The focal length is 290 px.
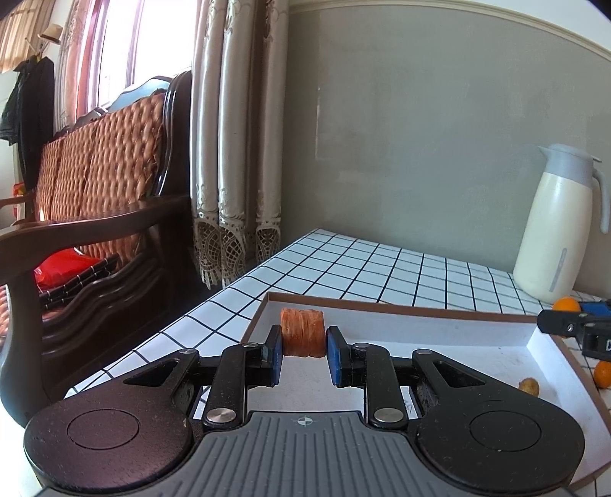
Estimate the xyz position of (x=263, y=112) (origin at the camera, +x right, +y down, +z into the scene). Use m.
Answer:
(-0.088, -0.314, 0.530)

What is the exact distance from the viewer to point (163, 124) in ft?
1.946

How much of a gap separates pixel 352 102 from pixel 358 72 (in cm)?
7.2

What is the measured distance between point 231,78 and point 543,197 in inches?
24.43

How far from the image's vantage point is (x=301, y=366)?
256 mm

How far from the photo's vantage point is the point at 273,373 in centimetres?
9.8

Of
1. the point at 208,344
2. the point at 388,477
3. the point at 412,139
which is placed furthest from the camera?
the point at 412,139

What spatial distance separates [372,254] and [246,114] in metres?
0.381

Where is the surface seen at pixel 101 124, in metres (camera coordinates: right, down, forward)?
(-0.748, -0.512, 0.751)

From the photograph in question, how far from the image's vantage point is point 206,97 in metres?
0.495

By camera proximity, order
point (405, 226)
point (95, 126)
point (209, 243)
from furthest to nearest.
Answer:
point (95, 126), point (209, 243), point (405, 226)

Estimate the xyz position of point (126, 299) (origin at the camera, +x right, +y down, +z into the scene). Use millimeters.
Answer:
(-417, 82, 567)

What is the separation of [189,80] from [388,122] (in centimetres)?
48.2

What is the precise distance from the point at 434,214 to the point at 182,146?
1.961 ft

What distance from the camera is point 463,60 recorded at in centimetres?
39.7

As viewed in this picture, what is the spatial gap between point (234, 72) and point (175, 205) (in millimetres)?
330

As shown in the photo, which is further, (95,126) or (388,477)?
(95,126)

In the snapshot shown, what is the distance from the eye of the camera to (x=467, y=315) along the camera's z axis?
27.1 centimetres

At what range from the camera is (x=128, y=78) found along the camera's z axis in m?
0.922

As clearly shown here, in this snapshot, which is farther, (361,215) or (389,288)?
(361,215)

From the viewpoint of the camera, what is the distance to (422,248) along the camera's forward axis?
0.576 m

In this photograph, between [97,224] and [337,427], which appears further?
[97,224]

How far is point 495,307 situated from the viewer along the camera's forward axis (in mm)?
367
